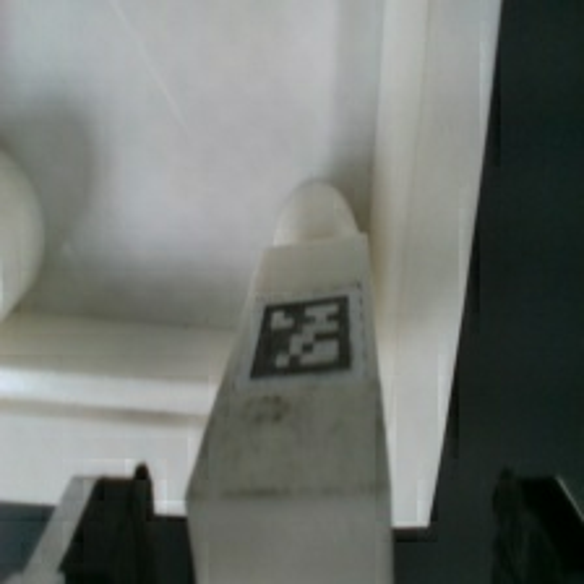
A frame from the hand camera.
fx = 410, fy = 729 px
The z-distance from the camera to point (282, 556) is 6.4 cm.
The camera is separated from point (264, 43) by 13.9 cm.
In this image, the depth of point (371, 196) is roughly 15.0 cm.
